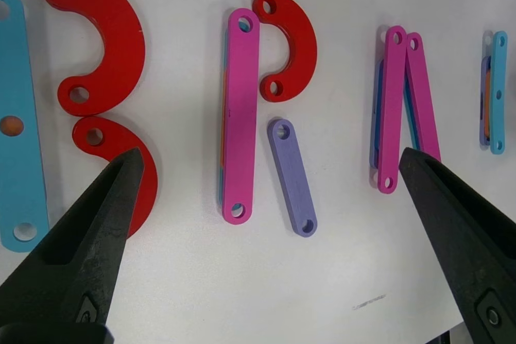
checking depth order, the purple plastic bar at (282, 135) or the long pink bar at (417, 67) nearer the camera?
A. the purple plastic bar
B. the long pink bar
A. the purple plastic bar
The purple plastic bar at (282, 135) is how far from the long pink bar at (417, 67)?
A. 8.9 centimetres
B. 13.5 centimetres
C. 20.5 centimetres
B. 13.5 centimetres
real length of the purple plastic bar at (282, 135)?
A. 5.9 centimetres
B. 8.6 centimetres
B. 8.6 centimetres
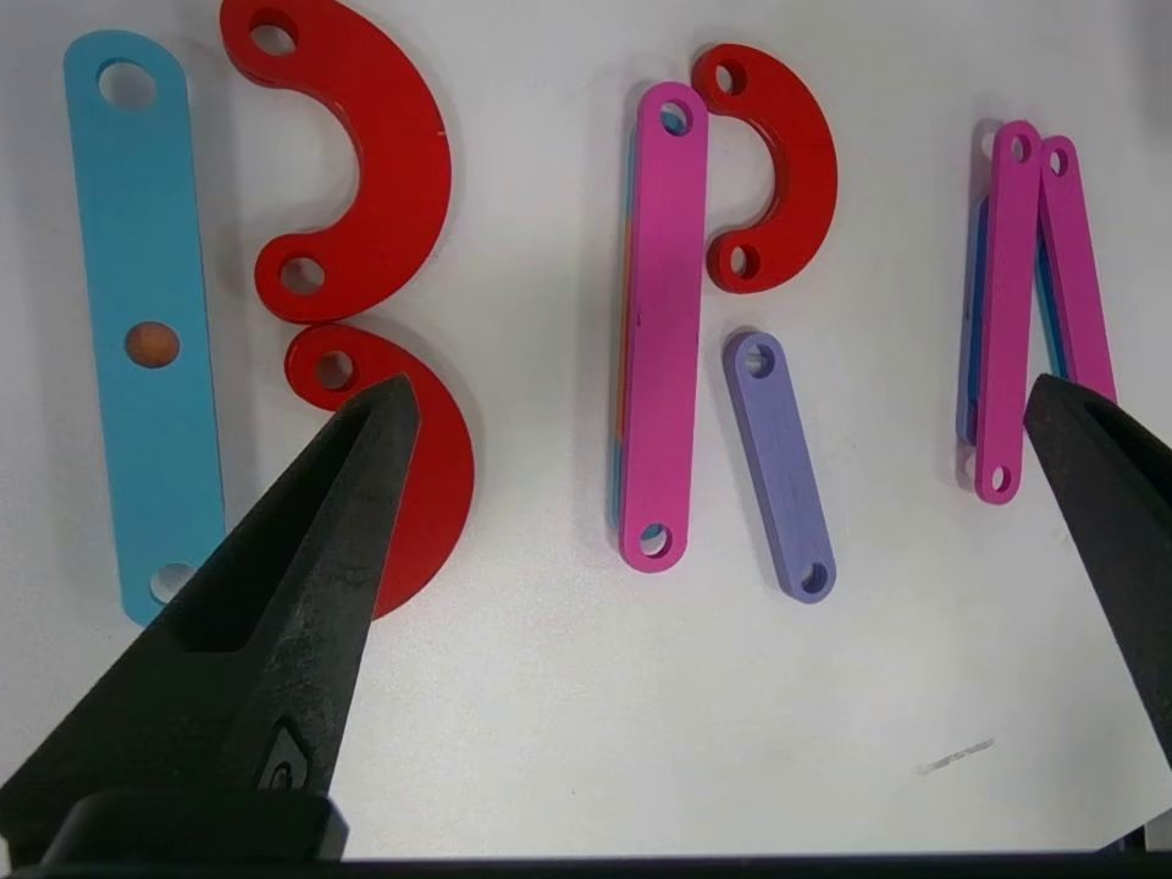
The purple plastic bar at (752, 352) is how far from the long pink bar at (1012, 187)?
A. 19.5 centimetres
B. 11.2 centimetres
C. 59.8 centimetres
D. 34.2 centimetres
B. 11.2 centimetres
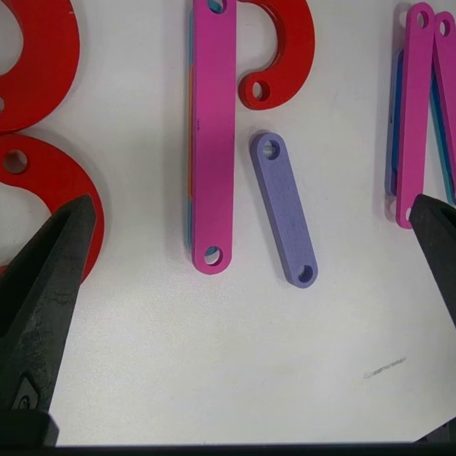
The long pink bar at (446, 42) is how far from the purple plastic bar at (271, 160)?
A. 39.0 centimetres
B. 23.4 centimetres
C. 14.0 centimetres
C. 14.0 centimetres
